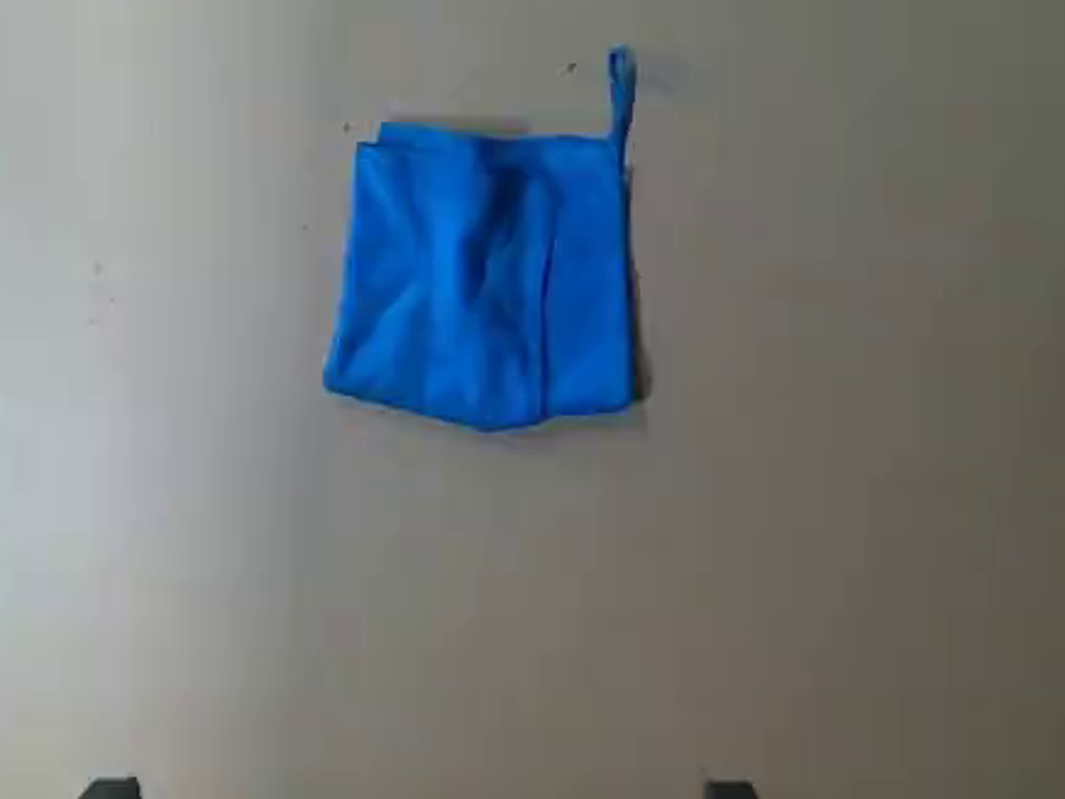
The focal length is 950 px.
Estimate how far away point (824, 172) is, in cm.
50.1
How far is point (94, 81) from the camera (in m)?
0.49
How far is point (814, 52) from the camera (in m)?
0.49
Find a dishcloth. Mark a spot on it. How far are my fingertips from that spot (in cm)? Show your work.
Where the fingertips would meet: pixel (430, 790), depth ≈ 15.6 cm
Dishcloth: pixel (482, 272), depth ≈ 49.3 cm
Forward = object depth - fingertip depth = 49.3 - 15.6 = 33.7 cm
Right of the fingertips ≈ 0.9 cm
Down from the fingertips ≈ -15.2 cm
Straight-line distance = √(forward² + right² + down²) = √(33.7² + 0.9² + (-15.2)²) = 37.0 cm
